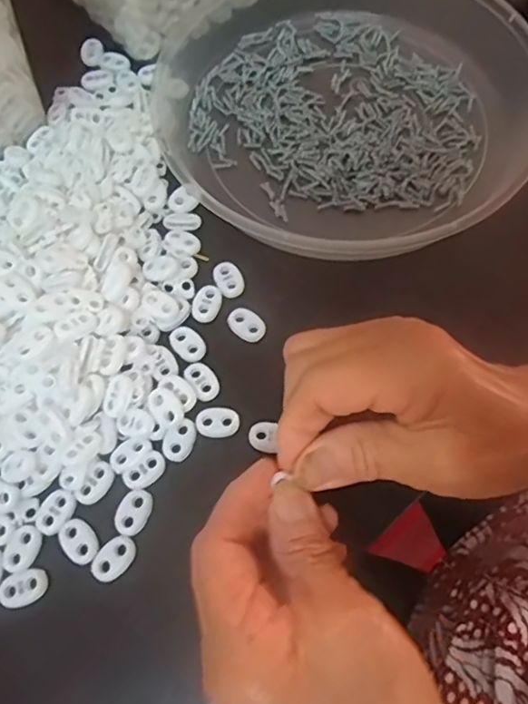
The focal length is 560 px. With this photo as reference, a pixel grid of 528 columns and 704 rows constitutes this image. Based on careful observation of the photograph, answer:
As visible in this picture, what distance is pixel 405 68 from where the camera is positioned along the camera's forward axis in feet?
1.259

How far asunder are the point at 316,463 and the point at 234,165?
21.8 cm

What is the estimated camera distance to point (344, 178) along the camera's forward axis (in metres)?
0.348

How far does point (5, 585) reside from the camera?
26.6 centimetres

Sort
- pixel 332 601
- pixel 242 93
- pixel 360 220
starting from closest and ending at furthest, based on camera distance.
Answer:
pixel 332 601, pixel 360 220, pixel 242 93

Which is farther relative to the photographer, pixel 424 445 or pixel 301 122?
pixel 301 122

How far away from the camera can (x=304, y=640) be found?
18.1 centimetres

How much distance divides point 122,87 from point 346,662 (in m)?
0.369

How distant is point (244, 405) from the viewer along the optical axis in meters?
0.298

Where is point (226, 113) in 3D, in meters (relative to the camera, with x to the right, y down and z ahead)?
(-0.025, -0.159, 0.374)

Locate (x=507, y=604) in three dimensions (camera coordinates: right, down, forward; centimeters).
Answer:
(13.0, 13.5, 29.9)

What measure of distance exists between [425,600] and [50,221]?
1.197 feet

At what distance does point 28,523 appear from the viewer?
27.8 cm

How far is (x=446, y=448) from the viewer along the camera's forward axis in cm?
19.8

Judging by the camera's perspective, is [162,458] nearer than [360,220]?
Yes

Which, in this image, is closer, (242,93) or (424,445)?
(424,445)

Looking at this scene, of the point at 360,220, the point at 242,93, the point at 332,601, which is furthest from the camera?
the point at 242,93

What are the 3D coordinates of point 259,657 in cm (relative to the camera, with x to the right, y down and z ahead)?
(-0.1, 9.6, 17.6)

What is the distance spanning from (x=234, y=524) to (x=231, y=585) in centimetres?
2.4

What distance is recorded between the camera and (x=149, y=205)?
0.344 meters

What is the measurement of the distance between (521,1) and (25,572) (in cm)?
50.5

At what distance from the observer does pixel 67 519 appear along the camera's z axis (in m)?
0.278

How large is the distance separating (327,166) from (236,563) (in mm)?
251
